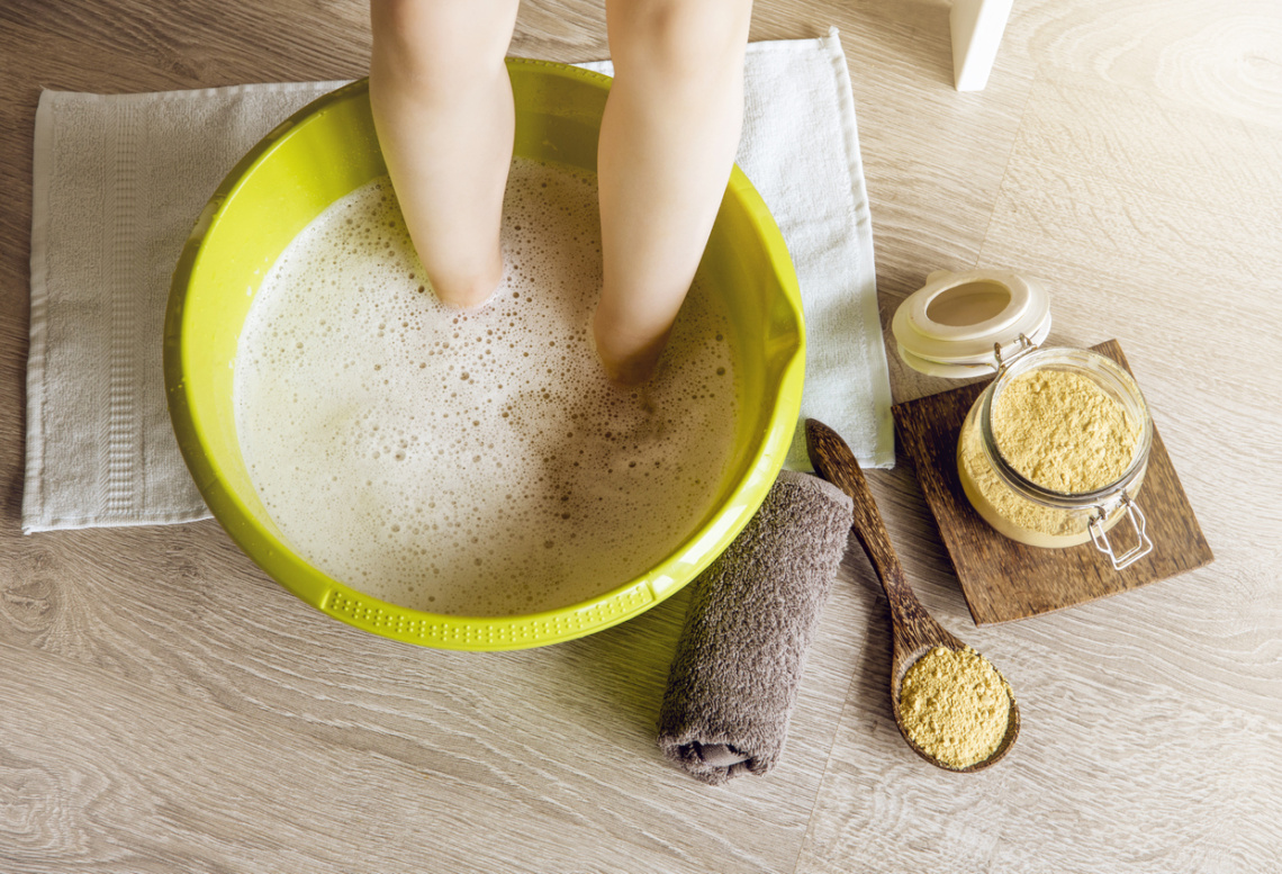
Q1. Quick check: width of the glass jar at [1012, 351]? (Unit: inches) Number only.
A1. 3.8

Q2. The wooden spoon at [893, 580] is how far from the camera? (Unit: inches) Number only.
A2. 25.9

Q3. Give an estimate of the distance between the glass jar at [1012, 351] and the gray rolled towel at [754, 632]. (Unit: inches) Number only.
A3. 8.3

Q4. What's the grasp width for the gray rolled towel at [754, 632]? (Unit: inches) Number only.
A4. 2.7

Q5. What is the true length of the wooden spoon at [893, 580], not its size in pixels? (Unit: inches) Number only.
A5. 8.7

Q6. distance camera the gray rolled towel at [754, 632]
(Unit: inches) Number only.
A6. 24.4

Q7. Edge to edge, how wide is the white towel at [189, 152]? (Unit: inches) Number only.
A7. 10.7

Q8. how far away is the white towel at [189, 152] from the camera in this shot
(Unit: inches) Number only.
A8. 28.1

